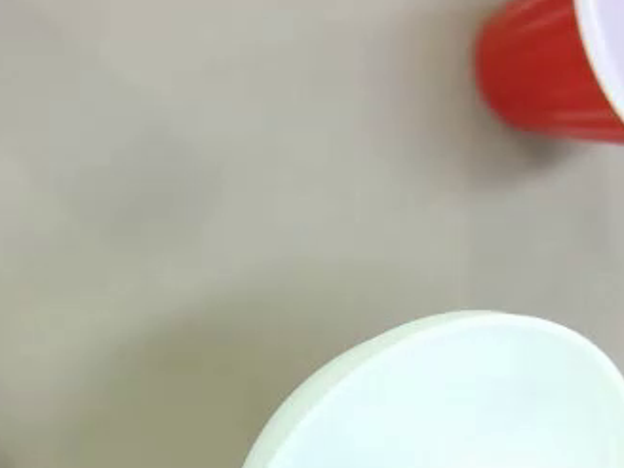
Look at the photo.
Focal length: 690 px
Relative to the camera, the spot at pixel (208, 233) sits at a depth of 28.8 centimetres.
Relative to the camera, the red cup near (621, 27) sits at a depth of 23.8 centimetres.
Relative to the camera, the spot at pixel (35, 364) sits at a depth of 26.4 centimetres.
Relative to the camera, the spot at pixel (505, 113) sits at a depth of 33.0 centimetres.
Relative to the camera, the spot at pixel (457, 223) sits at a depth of 33.8 centimetres.
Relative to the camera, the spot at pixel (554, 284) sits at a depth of 37.0 centimetres.
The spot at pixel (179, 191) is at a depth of 28.1 centimetres.
